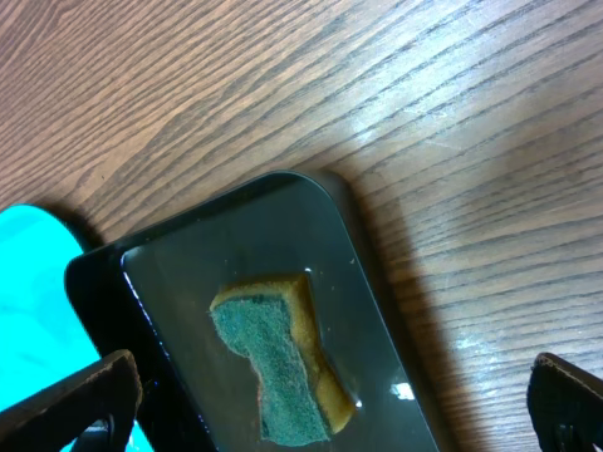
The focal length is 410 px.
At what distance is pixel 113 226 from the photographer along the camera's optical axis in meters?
0.282

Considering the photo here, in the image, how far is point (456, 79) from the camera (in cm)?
17.2

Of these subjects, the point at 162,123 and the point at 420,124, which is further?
the point at 162,123

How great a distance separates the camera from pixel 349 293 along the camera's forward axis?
221 mm

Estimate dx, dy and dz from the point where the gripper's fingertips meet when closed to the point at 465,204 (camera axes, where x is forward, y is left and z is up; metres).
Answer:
(0.091, -0.070, 0.045)

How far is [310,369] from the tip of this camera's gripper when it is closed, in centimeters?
12.9

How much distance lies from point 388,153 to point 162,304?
0.180 meters

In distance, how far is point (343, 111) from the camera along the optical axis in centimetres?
19.6

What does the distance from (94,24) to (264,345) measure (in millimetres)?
204

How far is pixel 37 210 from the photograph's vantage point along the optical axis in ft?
0.918

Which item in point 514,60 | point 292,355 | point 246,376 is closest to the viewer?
point 514,60

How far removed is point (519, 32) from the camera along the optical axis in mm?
157

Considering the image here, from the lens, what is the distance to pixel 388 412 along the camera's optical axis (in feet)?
0.770

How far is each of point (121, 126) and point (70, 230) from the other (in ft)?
0.257

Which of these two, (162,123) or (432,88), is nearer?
(432,88)

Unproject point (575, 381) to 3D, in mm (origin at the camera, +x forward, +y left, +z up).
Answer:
(73, -52, -30)

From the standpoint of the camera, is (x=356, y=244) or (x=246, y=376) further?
(x=246, y=376)

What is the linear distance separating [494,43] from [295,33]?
90 millimetres

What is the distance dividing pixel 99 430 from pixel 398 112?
162 millimetres

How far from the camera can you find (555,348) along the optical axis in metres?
0.188

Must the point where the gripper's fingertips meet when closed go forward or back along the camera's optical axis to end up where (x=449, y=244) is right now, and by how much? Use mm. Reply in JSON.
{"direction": "forward", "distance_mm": 100}

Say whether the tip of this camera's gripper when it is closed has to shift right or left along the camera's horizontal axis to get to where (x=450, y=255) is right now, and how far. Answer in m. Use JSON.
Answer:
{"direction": "right", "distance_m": 0.066}

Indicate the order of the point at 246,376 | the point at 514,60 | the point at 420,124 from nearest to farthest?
the point at 514,60, the point at 420,124, the point at 246,376

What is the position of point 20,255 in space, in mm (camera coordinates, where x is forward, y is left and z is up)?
(325, 213, -22)

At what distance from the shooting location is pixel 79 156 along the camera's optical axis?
274 millimetres

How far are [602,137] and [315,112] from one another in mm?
126

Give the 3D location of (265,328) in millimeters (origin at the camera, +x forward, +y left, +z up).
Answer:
(213, 18, -53)
